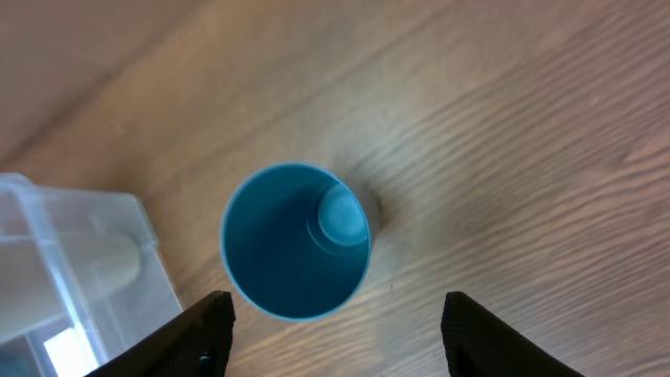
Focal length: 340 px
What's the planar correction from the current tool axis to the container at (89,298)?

8.0 inches to the left, 5.2 inches down

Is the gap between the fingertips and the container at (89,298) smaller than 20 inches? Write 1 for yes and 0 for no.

1

